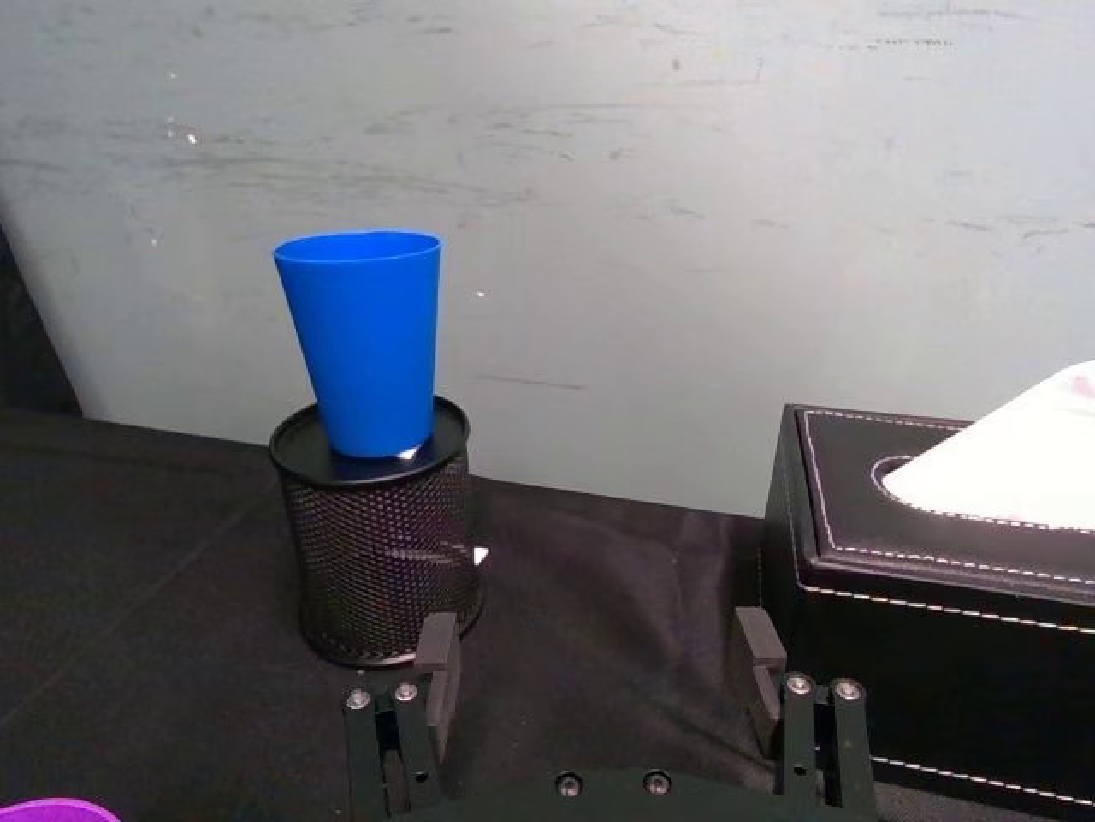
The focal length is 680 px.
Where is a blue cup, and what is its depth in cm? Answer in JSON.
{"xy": [363, 286], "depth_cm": 23.3}
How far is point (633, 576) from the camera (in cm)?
34.9
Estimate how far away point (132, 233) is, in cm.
77.5
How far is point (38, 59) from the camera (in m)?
0.712
